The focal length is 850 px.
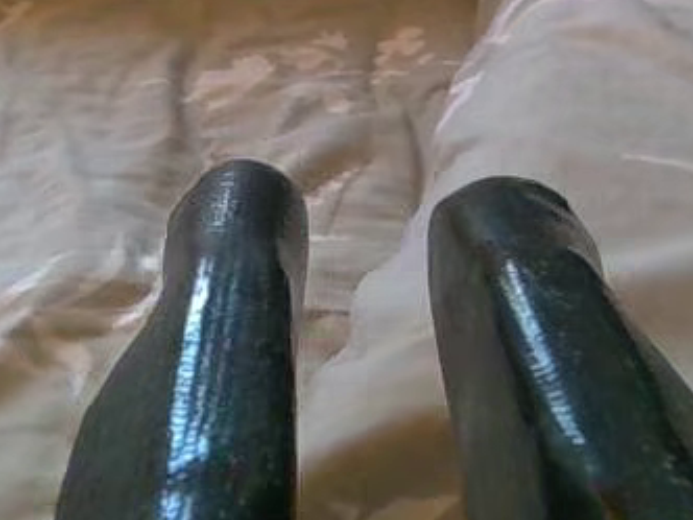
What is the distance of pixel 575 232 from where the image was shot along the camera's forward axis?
8.8 centimetres

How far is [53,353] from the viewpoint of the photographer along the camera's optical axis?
41.5cm

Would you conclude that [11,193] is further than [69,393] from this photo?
Yes

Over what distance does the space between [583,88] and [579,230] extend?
323mm

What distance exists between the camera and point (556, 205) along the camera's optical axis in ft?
0.30

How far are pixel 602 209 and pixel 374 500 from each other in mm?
135

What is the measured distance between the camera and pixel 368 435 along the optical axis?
28.8 centimetres

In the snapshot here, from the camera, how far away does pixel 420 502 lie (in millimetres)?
292

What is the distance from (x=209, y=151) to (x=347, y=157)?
0.291ft

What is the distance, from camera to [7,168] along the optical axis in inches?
20.48

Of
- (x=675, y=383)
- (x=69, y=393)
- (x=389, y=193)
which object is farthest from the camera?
(x=389, y=193)

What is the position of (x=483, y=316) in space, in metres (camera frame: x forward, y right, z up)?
(0.082, 0.013, -0.005)

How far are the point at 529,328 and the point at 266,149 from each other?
469mm

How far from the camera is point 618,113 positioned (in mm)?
373

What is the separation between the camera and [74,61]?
60.8 centimetres

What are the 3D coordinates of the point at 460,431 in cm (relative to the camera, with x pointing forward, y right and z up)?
(9.2, 1.2, -1.8)

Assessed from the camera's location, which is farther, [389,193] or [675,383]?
[389,193]

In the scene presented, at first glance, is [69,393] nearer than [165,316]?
No

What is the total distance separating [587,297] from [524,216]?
1.6 centimetres

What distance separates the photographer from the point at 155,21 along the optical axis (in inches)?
25.28

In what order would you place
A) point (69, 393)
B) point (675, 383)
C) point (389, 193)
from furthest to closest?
1. point (389, 193)
2. point (69, 393)
3. point (675, 383)

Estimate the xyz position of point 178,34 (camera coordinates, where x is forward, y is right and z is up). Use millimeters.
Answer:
(630, -129, 172)

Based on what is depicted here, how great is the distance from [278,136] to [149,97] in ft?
0.34
